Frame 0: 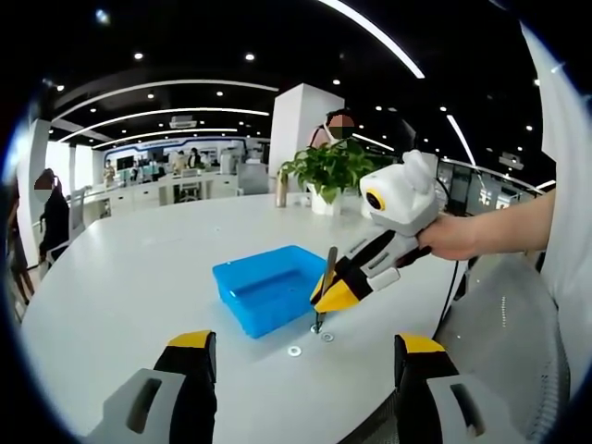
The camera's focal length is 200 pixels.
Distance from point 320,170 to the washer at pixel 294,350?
25.7 inches
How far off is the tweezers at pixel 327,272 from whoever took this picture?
8.4 inches
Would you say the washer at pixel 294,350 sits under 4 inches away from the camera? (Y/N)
N
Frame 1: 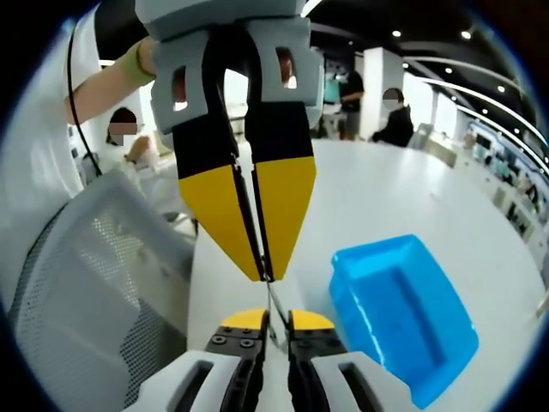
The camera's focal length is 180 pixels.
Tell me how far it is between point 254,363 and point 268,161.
3.0 inches
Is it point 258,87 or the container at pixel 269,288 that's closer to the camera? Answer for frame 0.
the container at pixel 269,288
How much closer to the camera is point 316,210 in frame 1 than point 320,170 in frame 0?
16.1 inches
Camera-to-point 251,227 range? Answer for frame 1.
2.8 inches
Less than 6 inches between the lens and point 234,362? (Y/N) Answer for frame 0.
N
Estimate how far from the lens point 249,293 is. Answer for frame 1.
7.6 inches
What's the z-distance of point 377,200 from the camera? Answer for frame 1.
13.5 inches
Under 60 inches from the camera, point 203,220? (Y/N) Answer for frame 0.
Y
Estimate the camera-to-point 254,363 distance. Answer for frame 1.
2.1 inches
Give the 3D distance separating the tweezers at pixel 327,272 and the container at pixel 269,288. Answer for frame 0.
5.9 inches
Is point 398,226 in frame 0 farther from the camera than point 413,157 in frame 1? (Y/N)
N
